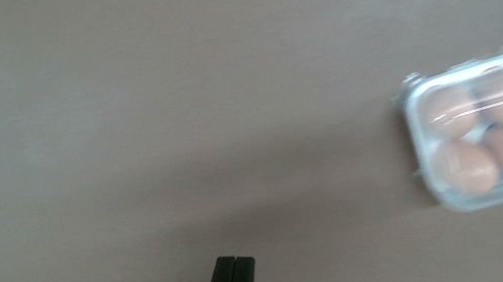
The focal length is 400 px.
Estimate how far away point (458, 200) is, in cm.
35.0
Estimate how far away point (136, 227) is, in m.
0.403
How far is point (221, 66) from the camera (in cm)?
36.5
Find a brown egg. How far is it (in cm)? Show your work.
Location: (464, 164)
Opposite edges: (435, 153), (497, 181)
Size in the image = √((497 − 435)² + (181 − 153)²) = 68 px
True size ≈ 5.5 cm
Depth = focal length × true size ÷ size in the image = 400 × 5.5 ÷ 68 = 32.4 cm
